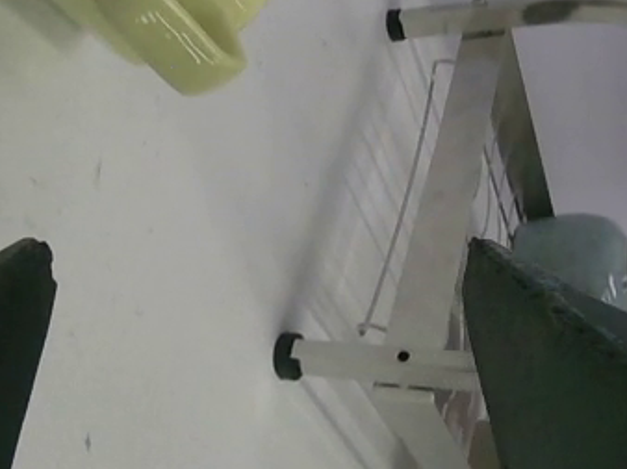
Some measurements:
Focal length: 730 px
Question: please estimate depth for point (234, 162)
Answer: Around 0.325 m

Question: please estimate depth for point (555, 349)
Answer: Around 0.103 m

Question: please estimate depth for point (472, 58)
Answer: Around 0.479 m

